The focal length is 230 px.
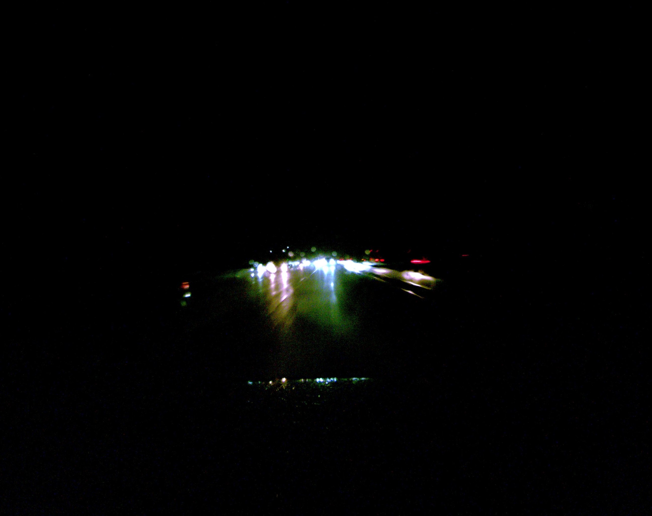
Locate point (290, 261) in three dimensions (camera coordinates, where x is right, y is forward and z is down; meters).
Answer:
(-6.17, 38.24, 0.21)

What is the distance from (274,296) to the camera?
10.9m

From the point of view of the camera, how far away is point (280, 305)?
8531 mm

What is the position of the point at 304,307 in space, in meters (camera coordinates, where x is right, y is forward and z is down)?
(-0.78, 7.76, 1.59)

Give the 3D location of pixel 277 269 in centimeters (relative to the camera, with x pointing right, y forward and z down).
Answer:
(-759, 3496, 139)

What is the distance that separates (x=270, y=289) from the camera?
13.6 m

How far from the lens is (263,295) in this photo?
1111 cm

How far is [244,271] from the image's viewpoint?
159ft

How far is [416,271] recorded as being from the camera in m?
13.6

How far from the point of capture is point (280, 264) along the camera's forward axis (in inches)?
1385

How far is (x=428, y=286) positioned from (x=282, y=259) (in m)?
29.3

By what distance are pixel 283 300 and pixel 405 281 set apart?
17.6ft

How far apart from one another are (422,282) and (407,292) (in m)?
1.33

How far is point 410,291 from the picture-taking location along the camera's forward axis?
29.9ft

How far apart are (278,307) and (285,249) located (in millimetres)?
28162

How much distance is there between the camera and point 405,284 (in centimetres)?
1018
